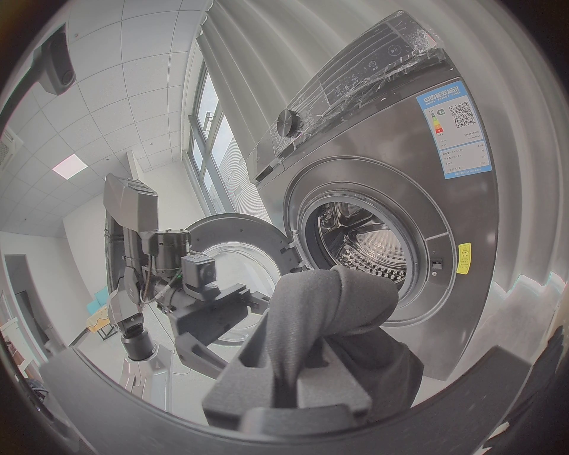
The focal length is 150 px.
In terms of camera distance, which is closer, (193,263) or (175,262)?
(193,263)

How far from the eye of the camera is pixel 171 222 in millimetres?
3050

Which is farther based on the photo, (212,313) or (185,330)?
(212,313)

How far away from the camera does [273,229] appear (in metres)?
0.480

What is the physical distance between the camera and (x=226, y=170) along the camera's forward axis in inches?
89.74

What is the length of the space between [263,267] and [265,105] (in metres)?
0.936

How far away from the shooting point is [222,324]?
0.151m

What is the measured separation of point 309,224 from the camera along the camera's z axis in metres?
0.432

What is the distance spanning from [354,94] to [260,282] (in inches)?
19.99

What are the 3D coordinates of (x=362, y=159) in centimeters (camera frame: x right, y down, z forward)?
(12.4, -10.9, 21.9)

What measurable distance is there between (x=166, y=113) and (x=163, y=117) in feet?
0.315

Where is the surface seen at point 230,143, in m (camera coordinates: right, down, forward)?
(-0.732, -1.131, 1.845)

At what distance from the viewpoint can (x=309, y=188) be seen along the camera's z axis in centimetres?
35.5

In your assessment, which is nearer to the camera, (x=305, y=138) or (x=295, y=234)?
(x=305, y=138)

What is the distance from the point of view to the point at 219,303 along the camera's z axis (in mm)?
152

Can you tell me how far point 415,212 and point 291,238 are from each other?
0.385 m

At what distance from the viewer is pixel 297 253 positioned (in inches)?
20.43
